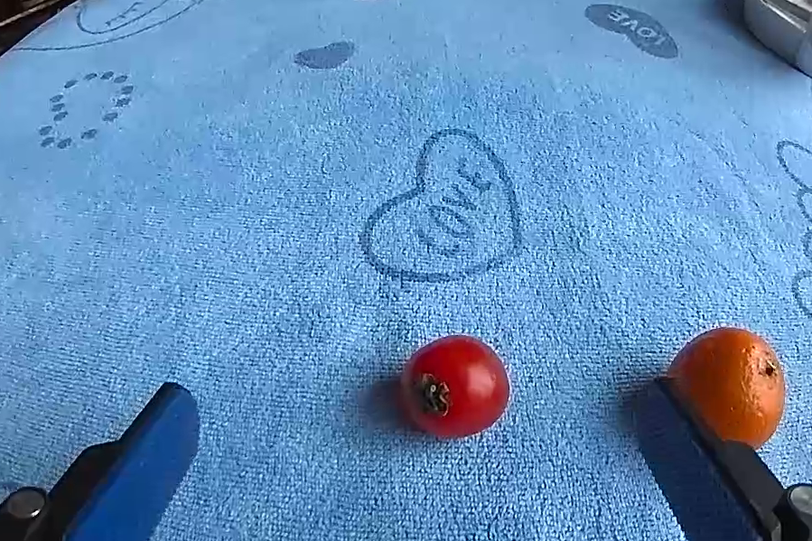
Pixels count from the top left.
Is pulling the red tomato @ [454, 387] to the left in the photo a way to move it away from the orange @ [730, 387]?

yes

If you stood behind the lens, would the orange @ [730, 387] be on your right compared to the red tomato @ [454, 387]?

yes

